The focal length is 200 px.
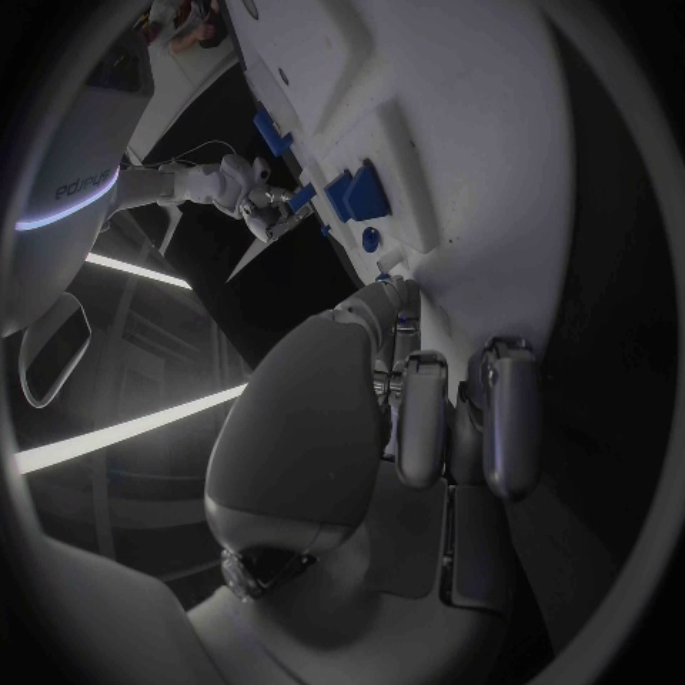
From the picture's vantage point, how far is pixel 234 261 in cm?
121.2

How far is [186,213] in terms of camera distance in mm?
944

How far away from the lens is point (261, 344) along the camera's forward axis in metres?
1.486

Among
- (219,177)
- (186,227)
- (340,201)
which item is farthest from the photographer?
(186,227)

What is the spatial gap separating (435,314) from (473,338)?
3.8cm

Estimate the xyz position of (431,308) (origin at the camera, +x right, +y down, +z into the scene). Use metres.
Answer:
(0.061, -0.020, 0.125)

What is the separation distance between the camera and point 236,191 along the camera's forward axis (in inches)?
13.37

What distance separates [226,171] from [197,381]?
2641mm

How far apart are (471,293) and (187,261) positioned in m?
1.646

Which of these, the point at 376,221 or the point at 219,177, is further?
the point at 219,177

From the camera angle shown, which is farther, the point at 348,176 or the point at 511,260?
the point at 348,176

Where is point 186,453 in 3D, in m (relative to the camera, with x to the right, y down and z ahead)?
(-1.762, 0.967, 1.606)

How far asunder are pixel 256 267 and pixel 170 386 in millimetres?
1723

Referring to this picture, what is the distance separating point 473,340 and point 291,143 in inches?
11.83

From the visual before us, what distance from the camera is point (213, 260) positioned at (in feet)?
3.808

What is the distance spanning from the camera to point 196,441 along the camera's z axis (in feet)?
5.857

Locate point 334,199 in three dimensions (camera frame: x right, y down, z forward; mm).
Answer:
(-6, -73, 107)

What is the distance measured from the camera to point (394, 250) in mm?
125

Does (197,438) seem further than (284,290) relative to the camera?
Yes

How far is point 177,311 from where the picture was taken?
201.1 centimetres

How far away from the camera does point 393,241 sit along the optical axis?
5.05 inches

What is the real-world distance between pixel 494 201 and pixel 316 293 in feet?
4.154

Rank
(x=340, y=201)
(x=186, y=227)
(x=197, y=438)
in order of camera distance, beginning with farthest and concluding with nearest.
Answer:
1. (x=197, y=438)
2. (x=186, y=227)
3. (x=340, y=201)
